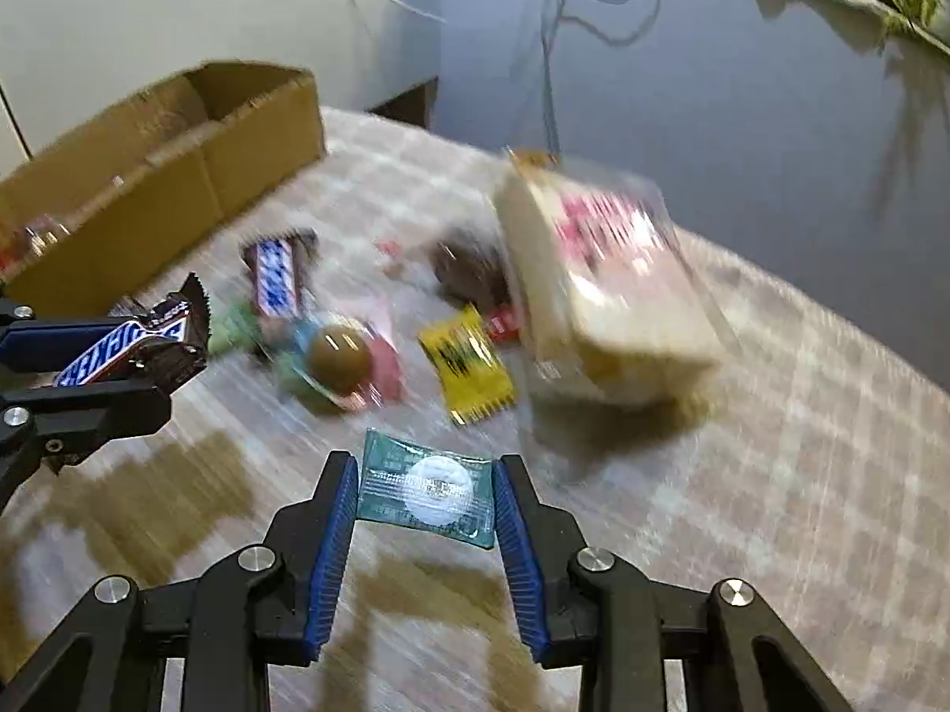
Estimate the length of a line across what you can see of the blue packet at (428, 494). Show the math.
Actual size ≈ 2.2 cm
Edges: (420, 529), (439, 451)
Size in pixels = √((439 - 420)² + (529 - 451)²) = 80 px
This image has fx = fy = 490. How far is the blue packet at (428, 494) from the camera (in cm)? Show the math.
Distance = focal length · actual size / size in pixels = 490 · 2.2 / 80 = 13.5 cm
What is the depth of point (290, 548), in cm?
8.5
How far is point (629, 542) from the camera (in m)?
0.157
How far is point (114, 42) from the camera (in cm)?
33.0
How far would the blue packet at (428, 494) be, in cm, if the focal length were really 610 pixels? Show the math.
Distance = focal length · actual size / size in pixels = 610 · 2.2 / 80 = 16.8 cm
